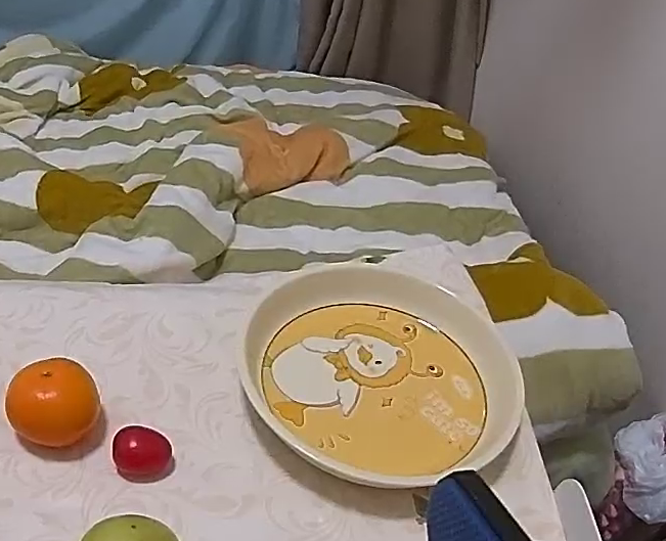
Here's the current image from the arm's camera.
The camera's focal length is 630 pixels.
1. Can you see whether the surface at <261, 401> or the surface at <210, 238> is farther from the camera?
the surface at <210, 238>
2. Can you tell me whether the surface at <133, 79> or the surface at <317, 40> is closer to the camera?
the surface at <133, 79>
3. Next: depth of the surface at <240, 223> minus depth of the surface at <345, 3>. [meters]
approx. -0.498 m
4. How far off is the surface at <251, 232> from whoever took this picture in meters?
approx. 0.903 m
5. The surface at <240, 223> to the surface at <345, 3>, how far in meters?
approx. 0.778 m
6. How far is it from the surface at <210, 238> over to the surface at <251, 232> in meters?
approx. 0.098 m
